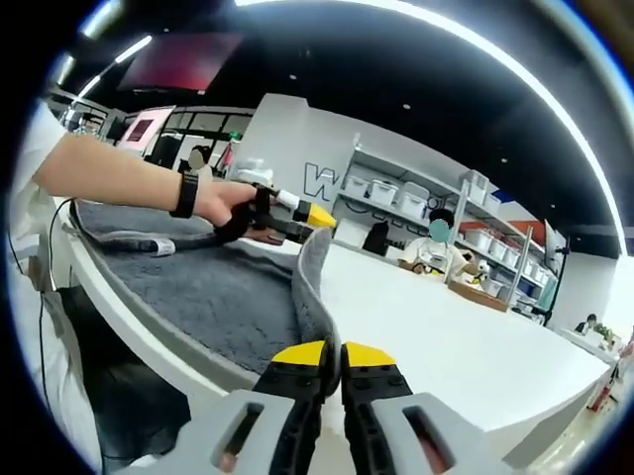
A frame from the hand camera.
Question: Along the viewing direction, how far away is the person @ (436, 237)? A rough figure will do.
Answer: approx. 156 cm

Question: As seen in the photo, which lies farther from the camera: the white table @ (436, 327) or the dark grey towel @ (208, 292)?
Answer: the white table

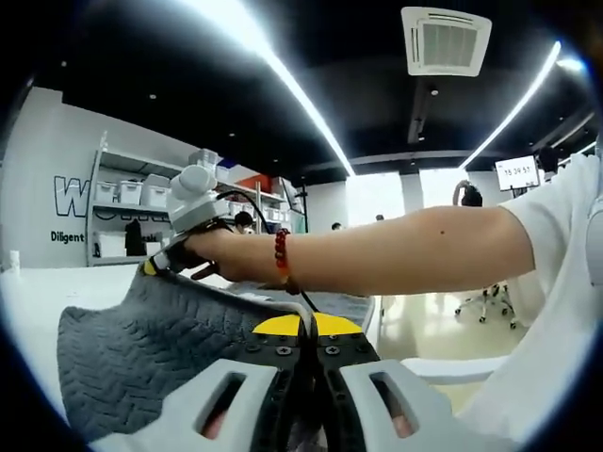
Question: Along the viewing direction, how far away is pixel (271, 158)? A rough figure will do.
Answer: approx. 428 cm

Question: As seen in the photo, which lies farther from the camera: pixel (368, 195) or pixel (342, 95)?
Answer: pixel (368, 195)

